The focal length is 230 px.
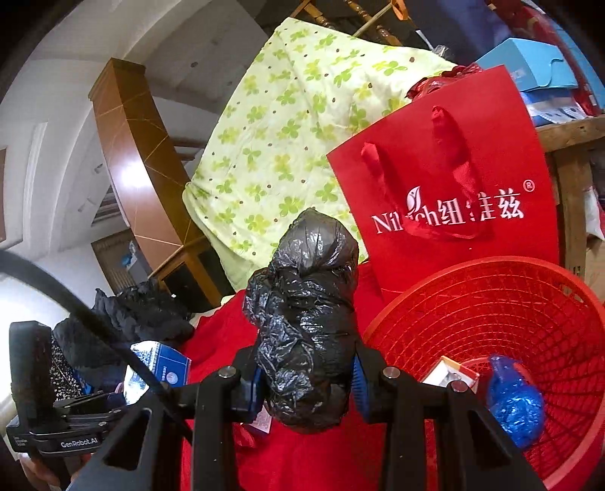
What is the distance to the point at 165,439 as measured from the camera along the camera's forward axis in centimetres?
4.6

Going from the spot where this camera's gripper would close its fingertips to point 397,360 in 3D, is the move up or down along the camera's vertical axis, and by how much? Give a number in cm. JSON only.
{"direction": "down", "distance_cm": 6.6}

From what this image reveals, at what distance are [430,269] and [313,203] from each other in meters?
0.831

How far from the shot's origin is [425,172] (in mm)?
264

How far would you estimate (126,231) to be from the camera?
382.6 cm

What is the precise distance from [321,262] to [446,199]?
251mm

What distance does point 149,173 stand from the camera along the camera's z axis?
3.480 ft

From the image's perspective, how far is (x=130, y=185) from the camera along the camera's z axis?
109.8cm

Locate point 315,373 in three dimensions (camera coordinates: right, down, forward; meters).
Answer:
(0.004, 0.039, 0.079)

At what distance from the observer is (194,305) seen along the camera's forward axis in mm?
1279

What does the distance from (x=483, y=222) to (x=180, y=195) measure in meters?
1.506

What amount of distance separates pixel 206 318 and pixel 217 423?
1058mm

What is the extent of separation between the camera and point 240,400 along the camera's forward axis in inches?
2.72

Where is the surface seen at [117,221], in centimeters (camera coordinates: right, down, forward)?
(-394.0, -93.0, 360.7)

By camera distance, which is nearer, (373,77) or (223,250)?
(373,77)

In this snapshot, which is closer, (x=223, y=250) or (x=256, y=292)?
(x=256, y=292)

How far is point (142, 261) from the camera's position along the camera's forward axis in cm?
358.6

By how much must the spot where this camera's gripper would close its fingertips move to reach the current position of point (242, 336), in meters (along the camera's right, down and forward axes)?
(-0.225, 0.211, 0.640)

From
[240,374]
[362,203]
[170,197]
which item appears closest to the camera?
[240,374]

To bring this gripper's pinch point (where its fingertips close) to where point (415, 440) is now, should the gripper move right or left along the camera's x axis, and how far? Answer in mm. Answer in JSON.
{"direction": "right", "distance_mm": 28}

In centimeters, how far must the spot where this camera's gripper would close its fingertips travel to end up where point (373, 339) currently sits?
11.0

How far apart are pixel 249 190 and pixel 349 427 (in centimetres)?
119.3

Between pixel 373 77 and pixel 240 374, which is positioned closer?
pixel 240 374

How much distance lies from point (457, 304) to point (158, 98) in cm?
310.3

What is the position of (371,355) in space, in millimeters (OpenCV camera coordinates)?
(27, 37, 90)

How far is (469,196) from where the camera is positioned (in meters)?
0.214

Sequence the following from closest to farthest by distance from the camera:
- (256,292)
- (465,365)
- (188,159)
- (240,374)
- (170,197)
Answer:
(240,374)
(256,292)
(465,365)
(170,197)
(188,159)
